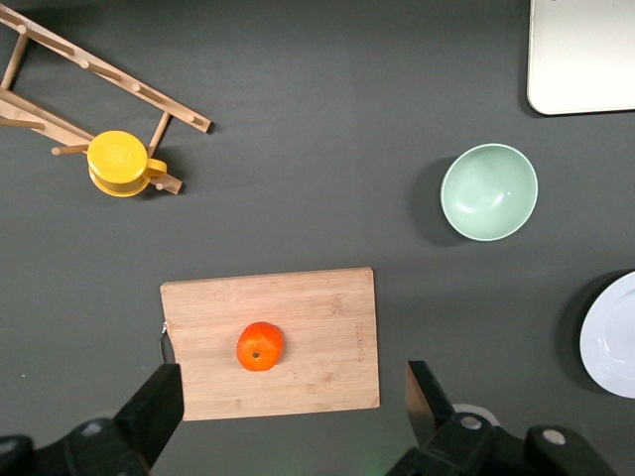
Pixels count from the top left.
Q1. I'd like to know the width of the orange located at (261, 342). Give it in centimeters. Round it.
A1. 7 centimeters, roughly.

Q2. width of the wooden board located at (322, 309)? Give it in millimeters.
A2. Somewhere near 322 millimeters.

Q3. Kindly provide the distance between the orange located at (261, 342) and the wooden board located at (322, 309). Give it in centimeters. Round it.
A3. It's about 11 centimeters.

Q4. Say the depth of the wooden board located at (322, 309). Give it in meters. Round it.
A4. Looks like 0.60 meters.

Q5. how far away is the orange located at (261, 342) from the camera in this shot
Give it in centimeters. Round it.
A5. Close to 56 centimeters.

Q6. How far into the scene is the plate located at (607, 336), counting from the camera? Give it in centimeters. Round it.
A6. The plate located at (607, 336) sits about 61 centimeters away.

